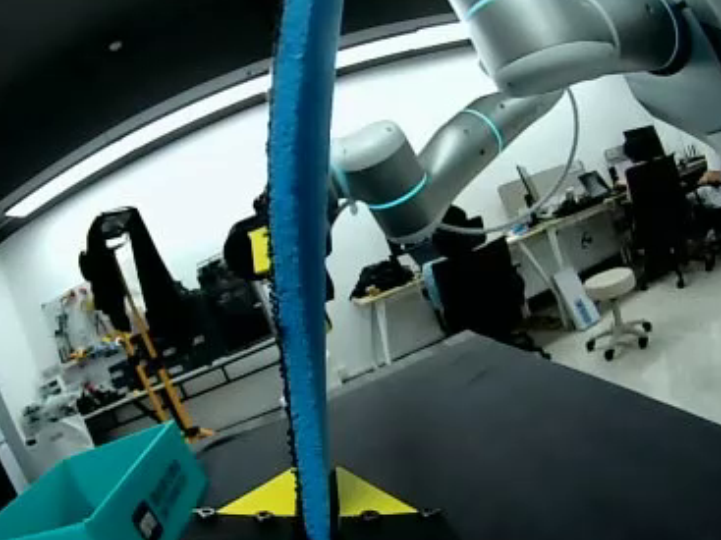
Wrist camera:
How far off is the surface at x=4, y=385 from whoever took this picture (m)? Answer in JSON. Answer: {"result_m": 2.31}
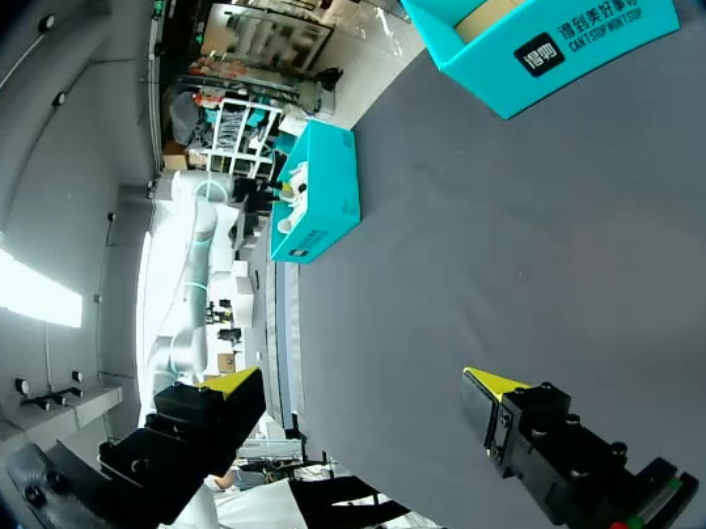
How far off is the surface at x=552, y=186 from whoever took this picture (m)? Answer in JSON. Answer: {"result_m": 0.26}
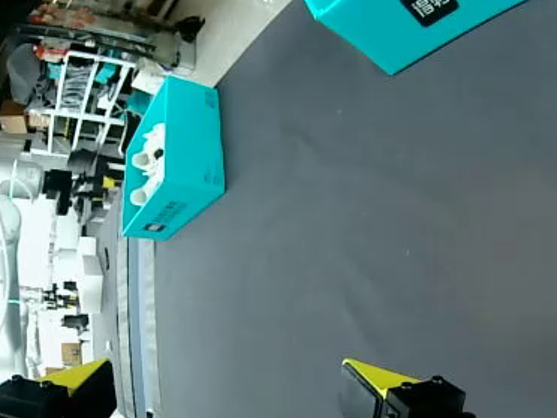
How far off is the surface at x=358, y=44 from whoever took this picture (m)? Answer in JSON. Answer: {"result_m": 0.32}
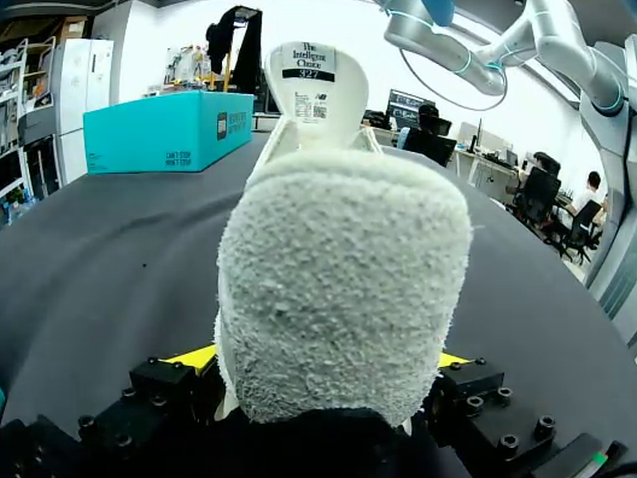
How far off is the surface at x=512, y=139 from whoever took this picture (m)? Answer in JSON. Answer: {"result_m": 2.85}
